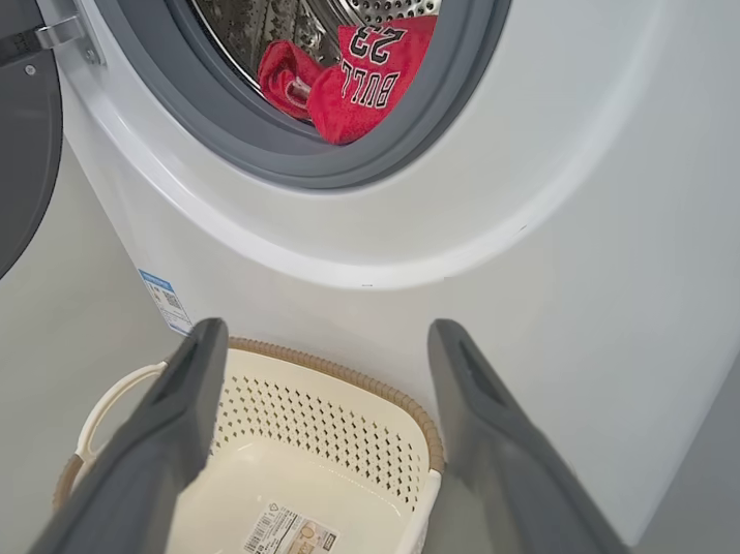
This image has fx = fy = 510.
**Question:** Find the distance between point [718, 24] and the camera.
**Answer:** 181 millimetres

**Question:** Camera-wise, point [401, 50] or point [104, 321], which is closer?
**Answer:** point [401, 50]

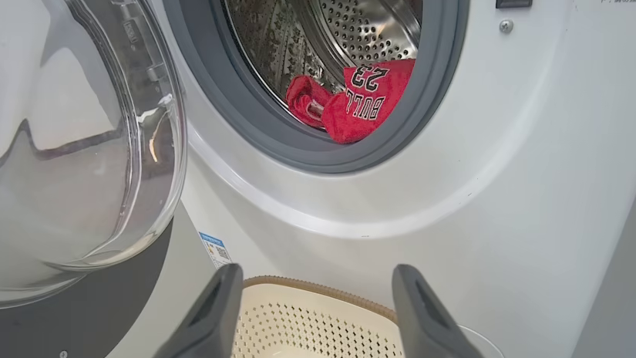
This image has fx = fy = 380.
**Question:** Find the distance between point [375, 293] and the camera.
**Answer:** 463 millimetres

**Question:** Camera-wise, point [375, 189] or point [222, 109], which is closer?
**Answer:** point [375, 189]

